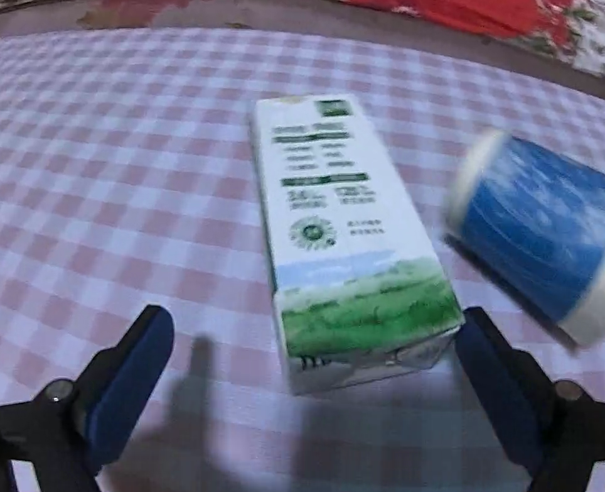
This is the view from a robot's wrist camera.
Let me know the depth of the spot at (324, 88). In millimetres, please.
252 millimeters
The spot at (497, 39) and the spot at (410, 97): distance in millimetres?
151 millimeters
closest to cam between the spot at (497, 39) and the spot at (104, 266)?
The spot at (104, 266)
